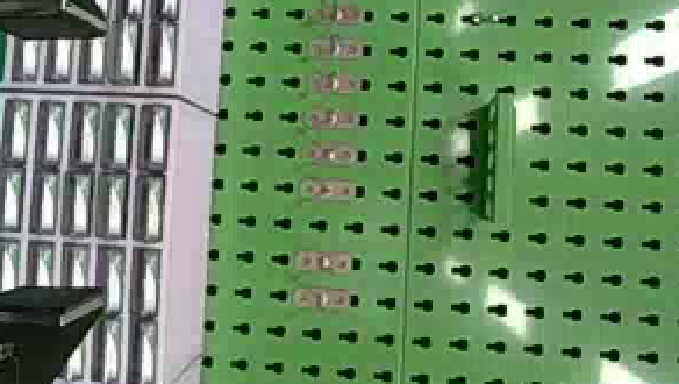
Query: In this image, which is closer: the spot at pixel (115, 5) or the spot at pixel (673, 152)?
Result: Between the spot at pixel (115, 5) and the spot at pixel (673, 152), the one more in the foreground is the spot at pixel (115, 5).
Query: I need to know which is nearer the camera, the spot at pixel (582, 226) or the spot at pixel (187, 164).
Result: Between the spot at pixel (582, 226) and the spot at pixel (187, 164), the one more in the foreground is the spot at pixel (187, 164).
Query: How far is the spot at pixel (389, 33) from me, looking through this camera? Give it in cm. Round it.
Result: Looking through the camera, the spot at pixel (389, 33) is about 70cm away.
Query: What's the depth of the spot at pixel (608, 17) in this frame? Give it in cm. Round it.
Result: The spot at pixel (608, 17) is at a depth of 69cm.
